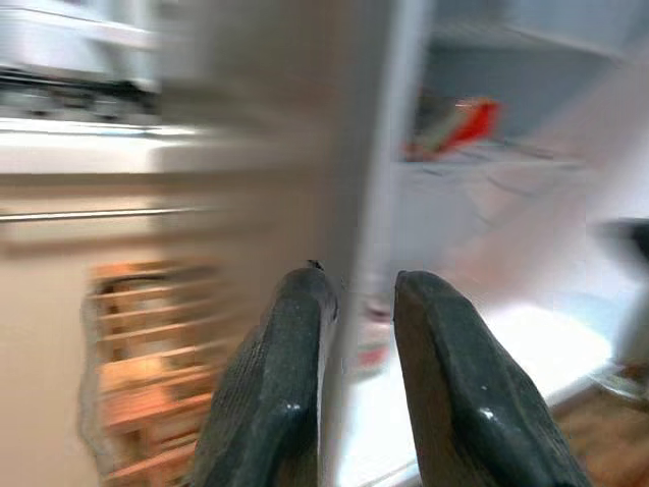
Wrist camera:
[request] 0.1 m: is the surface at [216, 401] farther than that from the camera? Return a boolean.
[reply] False
